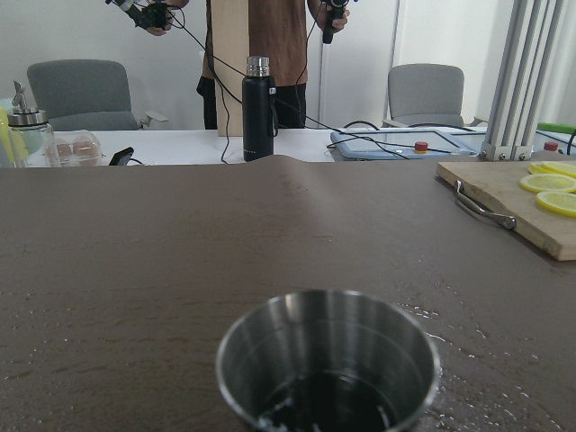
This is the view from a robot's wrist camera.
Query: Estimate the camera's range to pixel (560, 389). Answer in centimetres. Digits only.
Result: 23.4
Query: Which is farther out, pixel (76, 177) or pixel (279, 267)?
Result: pixel (76, 177)
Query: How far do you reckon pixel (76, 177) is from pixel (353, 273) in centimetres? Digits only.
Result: 39.1
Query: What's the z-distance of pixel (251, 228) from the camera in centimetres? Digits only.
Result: 41.2
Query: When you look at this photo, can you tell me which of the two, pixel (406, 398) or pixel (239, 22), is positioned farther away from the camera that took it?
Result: pixel (239, 22)
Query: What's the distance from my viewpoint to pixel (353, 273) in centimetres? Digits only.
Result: 34.0
